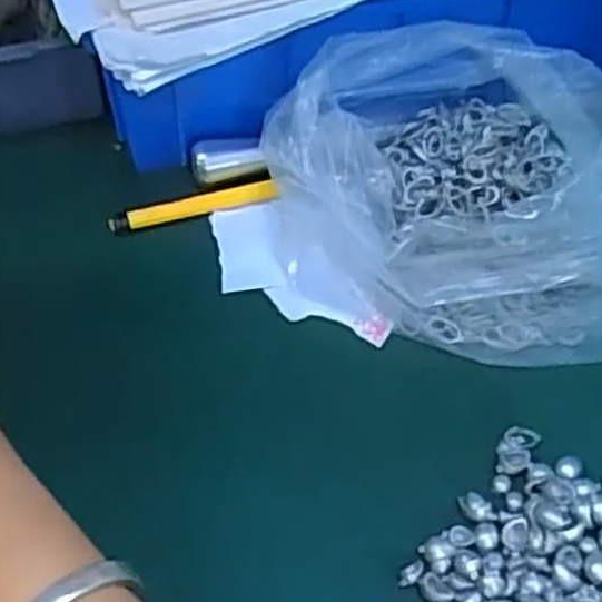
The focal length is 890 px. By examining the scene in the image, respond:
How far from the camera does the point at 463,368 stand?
0.38 metres

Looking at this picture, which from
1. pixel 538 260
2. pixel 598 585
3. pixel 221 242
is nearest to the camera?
pixel 598 585

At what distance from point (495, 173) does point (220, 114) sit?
0.439 ft

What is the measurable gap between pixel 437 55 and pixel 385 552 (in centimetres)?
22.4

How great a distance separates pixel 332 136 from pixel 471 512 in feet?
0.56

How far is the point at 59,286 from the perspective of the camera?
40.1cm

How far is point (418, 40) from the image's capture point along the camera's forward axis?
400 mm

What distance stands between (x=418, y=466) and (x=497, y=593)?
5.8 cm

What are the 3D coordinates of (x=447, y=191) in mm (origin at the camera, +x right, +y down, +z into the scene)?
(66, -49, 399)

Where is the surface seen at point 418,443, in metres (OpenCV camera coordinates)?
(0.048, 0.057, 0.355)

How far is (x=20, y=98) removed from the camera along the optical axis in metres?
0.45

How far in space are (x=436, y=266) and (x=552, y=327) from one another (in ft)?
0.19

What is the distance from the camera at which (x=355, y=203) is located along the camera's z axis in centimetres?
38.7

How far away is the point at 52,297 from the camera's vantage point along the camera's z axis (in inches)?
15.56

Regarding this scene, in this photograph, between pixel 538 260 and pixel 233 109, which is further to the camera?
pixel 233 109

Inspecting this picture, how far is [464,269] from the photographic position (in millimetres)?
378

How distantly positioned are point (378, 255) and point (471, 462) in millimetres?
98

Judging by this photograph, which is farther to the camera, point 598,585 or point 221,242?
point 221,242

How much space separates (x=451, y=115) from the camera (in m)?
0.43

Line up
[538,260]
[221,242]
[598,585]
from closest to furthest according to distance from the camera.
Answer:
[598,585]
[538,260]
[221,242]

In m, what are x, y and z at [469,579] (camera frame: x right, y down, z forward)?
(0.060, 0.099, 0.313)

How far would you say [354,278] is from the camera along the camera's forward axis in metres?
0.39
